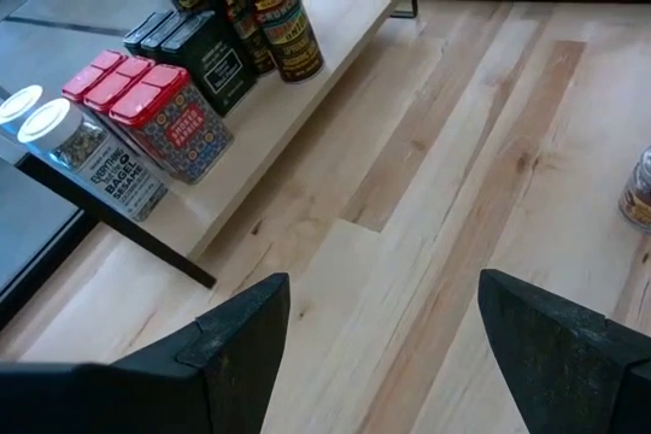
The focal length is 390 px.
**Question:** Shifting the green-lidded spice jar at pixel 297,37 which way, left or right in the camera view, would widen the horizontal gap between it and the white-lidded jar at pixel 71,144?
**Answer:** right

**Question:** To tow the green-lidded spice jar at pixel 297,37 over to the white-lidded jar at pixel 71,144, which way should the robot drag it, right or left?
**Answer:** left

